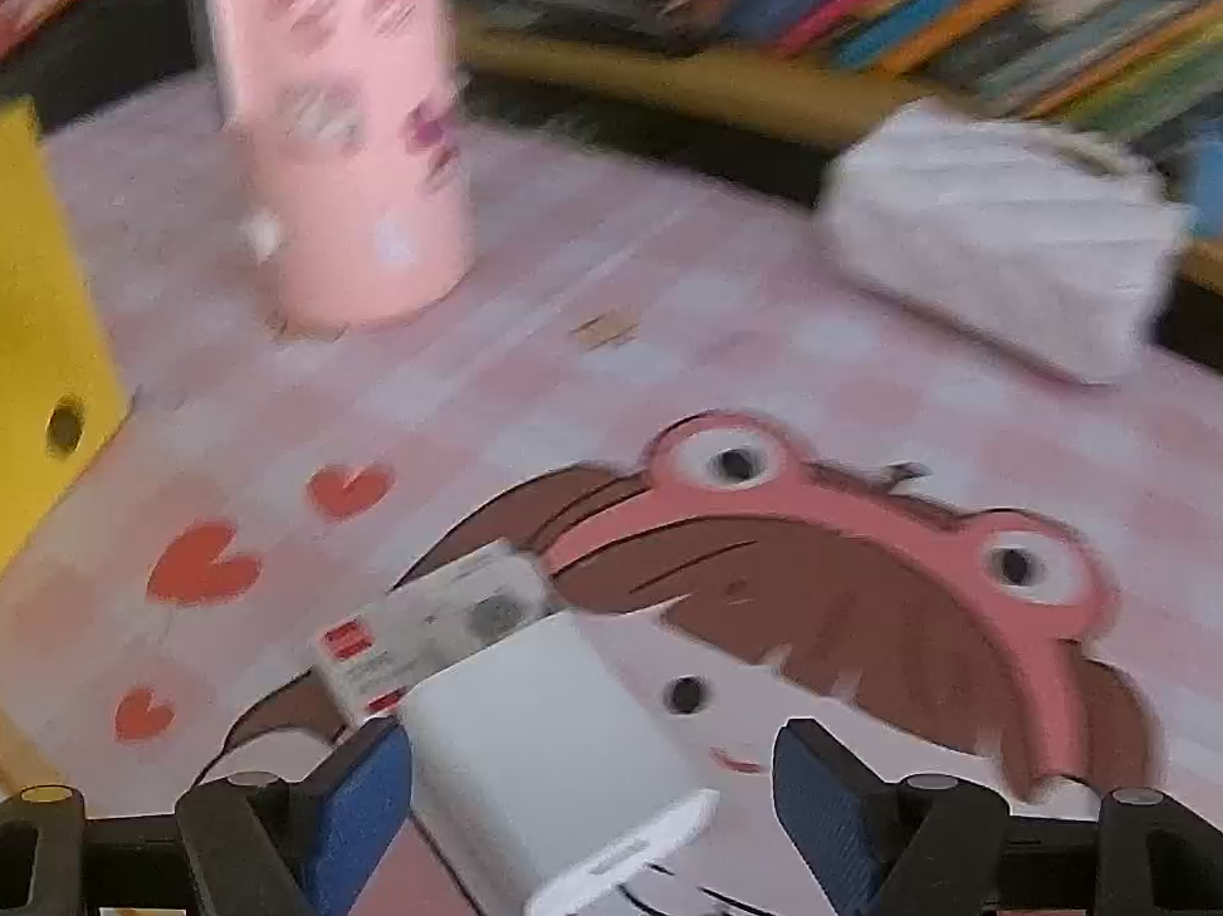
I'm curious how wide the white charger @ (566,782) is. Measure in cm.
4.2 cm, roughly.
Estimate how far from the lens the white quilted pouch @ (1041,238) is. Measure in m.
It's roughly 0.267 m from the lens.
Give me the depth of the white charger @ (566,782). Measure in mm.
The depth is 166 mm.
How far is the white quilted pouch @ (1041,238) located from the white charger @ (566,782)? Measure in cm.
I'd say 22.7 cm.
